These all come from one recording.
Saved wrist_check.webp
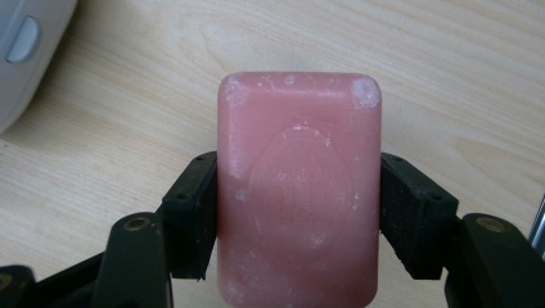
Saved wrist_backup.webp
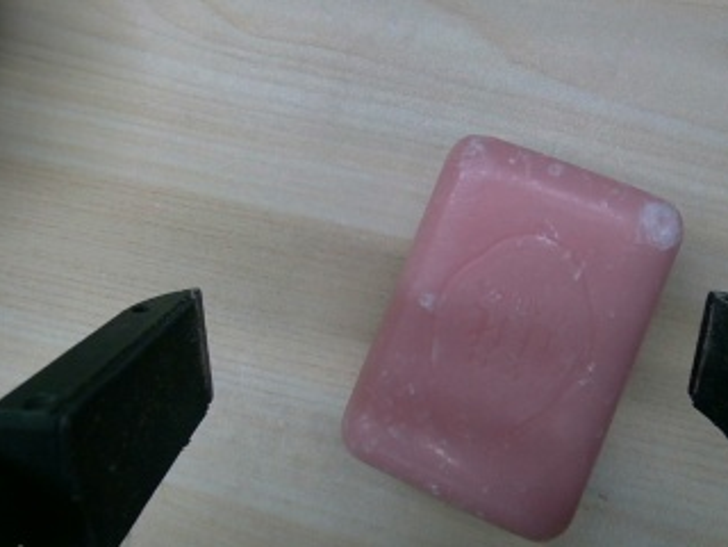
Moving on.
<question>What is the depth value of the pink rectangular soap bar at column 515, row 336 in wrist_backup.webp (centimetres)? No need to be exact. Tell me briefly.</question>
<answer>I'd say 10 centimeters.</answer>
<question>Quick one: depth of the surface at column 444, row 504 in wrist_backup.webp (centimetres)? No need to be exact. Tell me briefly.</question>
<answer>Somewhere near 13 centimeters.</answer>
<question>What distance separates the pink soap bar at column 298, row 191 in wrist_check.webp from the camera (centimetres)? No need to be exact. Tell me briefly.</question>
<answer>That's 8 centimeters.</answer>
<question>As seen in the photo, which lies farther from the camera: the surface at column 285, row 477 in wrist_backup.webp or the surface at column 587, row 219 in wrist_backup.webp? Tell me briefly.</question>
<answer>The farther one is the surface at column 285, row 477 in wrist_backup.webp.</answer>
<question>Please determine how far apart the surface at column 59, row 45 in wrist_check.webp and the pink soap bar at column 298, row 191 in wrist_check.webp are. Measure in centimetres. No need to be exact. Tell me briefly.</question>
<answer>About 17 centimeters, straight-line.</answer>
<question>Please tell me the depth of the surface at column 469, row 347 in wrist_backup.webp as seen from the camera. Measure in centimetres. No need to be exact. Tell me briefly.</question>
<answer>Its depth is about 10 centimeters.</answer>
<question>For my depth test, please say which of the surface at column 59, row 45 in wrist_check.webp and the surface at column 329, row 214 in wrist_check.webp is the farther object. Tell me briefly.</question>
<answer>The surface at column 59, row 45 in wrist_check.webp is further away.</answer>
